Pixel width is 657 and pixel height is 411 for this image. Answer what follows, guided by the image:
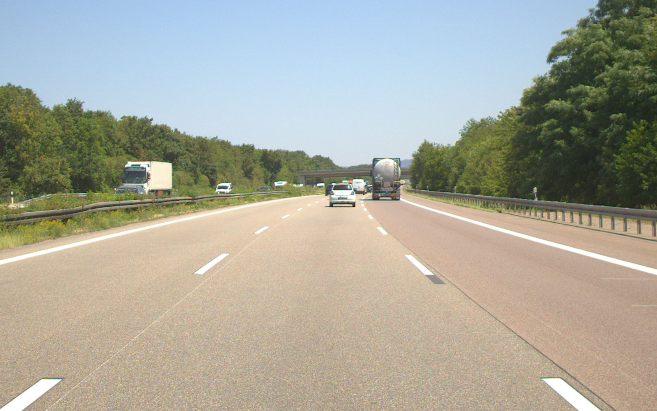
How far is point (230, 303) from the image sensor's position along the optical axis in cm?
1725

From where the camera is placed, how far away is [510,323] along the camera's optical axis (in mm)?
14960

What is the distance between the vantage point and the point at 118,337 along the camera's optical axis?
13.3 meters

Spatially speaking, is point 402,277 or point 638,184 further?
point 638,184

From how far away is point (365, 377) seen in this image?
10876 mm

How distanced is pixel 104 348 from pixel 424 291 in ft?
25.0

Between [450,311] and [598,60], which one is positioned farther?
[598,60]

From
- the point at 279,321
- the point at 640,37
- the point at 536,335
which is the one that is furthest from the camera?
the point at 640,37

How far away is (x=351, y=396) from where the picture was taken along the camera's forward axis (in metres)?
9.93

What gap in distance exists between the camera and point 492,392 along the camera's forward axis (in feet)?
33.5

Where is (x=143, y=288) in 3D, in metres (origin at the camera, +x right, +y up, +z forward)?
(-2.61, -1.16, 19.28)

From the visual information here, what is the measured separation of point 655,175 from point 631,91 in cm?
1021

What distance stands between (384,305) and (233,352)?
16.5 feet

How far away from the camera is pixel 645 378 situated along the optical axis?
1093 cm

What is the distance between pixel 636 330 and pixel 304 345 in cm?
377

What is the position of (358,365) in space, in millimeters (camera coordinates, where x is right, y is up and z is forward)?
(256, -1345, 11593)

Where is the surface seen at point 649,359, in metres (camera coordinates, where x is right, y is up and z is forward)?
(2.83, -1.35, 12.10)

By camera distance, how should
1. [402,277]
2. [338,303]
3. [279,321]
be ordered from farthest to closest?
[402,277]
[338,303]
[279,321]

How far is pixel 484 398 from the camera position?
9748mm

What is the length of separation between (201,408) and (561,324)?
255 inches

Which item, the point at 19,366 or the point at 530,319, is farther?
the point at 530,319

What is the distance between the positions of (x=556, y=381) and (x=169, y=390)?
3044 millimetres

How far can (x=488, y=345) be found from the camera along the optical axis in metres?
13.0
